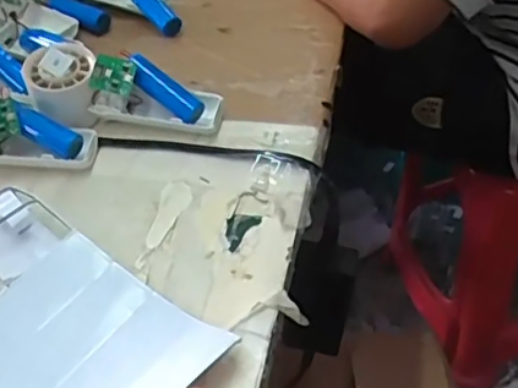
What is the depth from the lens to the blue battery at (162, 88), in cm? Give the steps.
Edges: (129, 57), (202, 114)
Real span across the line of sight ≈ 7.4 cm
Span in pixels = √((202 - 129)² + (114 - 57)²) = 93 px
Focal length ≈ 680 px
Distance from the camera = focal length × real span / span in pixels = 680 × 7.4 / 93 = 54.1 cm
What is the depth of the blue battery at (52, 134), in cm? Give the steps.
Edges: (14, 108), (82, 145)
Real span across the line of sight ≈ 6.0 cm
Span in pixels = √((82 - 14)² + (145 - 108)²) = 77 px
Distance from the camera = focal length × real span / span in pixels = 680 × 6.0 / 77 = 53.0 cm
